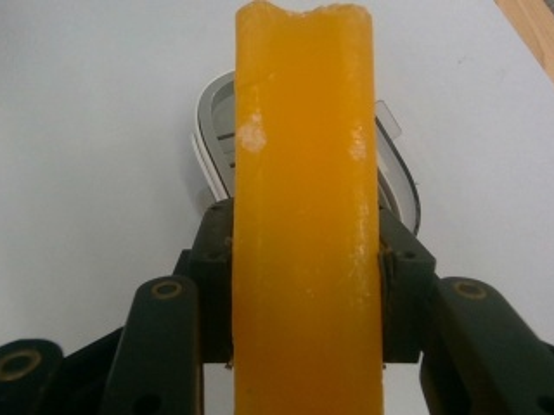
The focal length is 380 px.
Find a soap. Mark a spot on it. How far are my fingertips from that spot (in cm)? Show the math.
Where the fingertips would meet: at (292, 229), depth ≈ 11.2 cm
Soap: at (307, 332), depth ≈ 7.4 cm
Forward = object depth - fingertip depth = 7.4 - 11.2 = -3.8 cm
Right of the fingertips ≈ 0.0 cm
Down from the fingertips ≈ 1.8 cm
Total distance = √(forward² + right² + down²) = √((-3.8)² + 0.0² + 1.8²) = 4.2 cm
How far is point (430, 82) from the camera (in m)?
0.256
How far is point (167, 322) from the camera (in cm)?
6.3
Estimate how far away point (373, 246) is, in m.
0.076
